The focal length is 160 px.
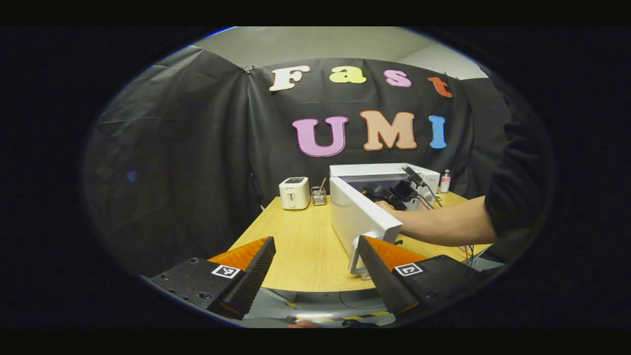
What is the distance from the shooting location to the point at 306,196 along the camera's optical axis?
79.5cm

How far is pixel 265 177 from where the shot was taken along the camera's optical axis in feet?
3.08

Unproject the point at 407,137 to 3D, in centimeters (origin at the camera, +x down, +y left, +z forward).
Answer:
(-29.9, -55.4, 80.5)

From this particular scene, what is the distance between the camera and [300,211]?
75.9cm

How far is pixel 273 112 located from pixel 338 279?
94.2cm

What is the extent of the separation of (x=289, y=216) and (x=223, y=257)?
0.63 m

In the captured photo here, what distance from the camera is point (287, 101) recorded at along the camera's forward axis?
0.80 m

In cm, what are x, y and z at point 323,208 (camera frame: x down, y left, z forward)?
(15.8, -3.9, 78.5)

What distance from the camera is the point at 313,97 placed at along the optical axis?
782mm

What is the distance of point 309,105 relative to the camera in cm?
79.8

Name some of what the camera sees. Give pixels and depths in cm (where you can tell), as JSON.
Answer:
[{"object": "white microwave door", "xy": [362, 219]}, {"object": "bare forearm", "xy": [438, 227], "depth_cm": 21.9}, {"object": "light wooden desk", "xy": [300, 246], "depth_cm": 48.0}, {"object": "small white toaster", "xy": [294, 193], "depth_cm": 72.0}]

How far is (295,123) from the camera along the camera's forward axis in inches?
32.75

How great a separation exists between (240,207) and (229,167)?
0.27m

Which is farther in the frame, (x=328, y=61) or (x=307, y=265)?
(x=328, y=61)

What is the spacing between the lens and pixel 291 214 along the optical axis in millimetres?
727

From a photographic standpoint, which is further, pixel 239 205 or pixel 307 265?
pixel 239 205

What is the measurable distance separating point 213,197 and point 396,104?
1168mm

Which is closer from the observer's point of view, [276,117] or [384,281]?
[384,281]
